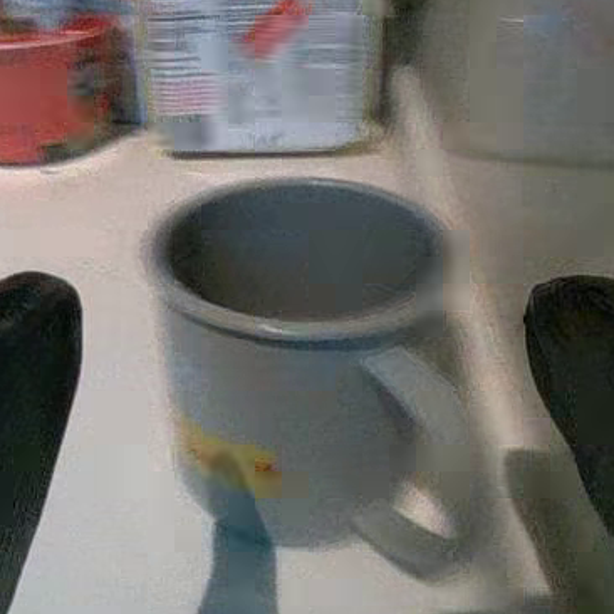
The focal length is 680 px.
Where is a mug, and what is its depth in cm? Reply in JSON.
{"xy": [327, 416], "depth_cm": 15.7}
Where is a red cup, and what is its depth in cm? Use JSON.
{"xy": [47, 106], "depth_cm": 41.7}
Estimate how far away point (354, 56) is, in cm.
39.4
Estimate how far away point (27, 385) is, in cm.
7.8
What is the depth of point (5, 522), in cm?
7.2
